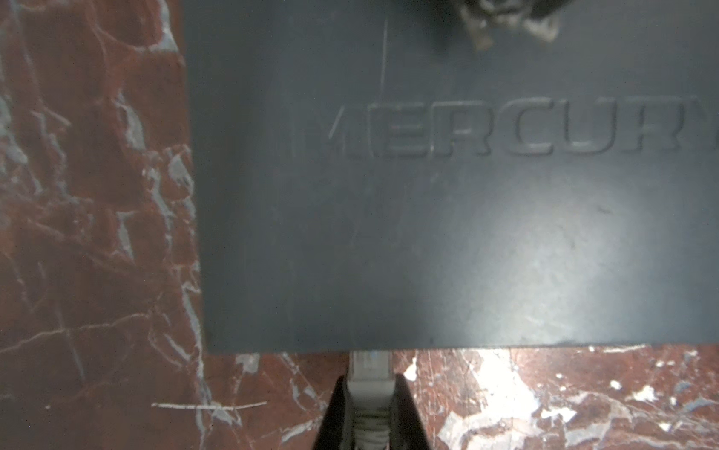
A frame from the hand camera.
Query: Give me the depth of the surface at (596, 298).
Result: About 2.9 inches.
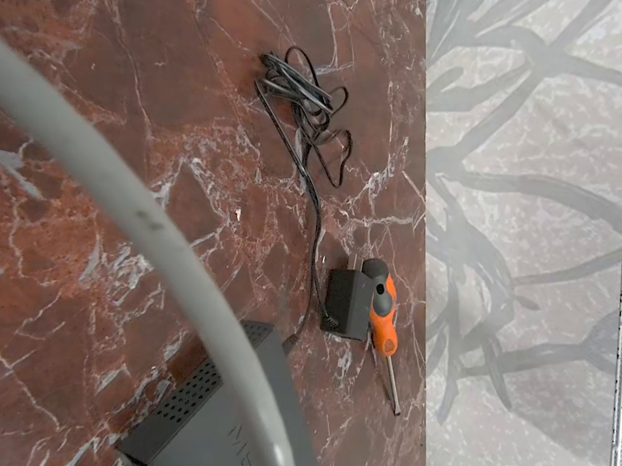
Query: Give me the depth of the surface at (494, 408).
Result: About 22.7 inches.
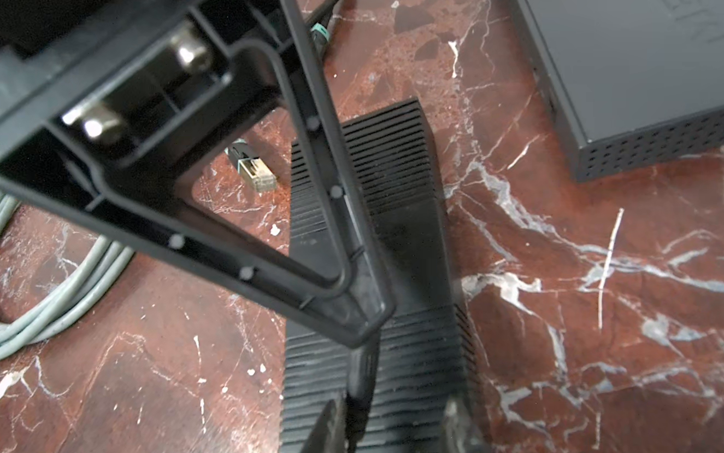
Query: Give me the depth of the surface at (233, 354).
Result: About 7.2 inches.
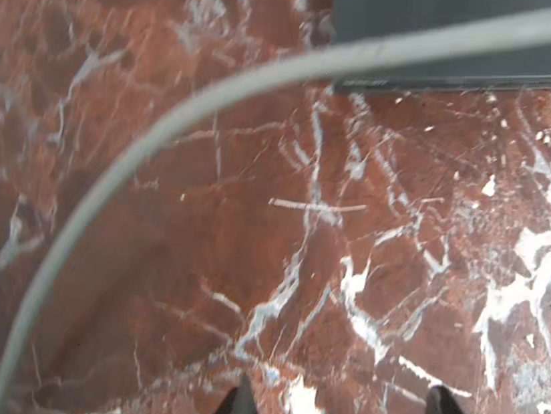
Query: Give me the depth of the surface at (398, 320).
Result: About 7.6 inches.
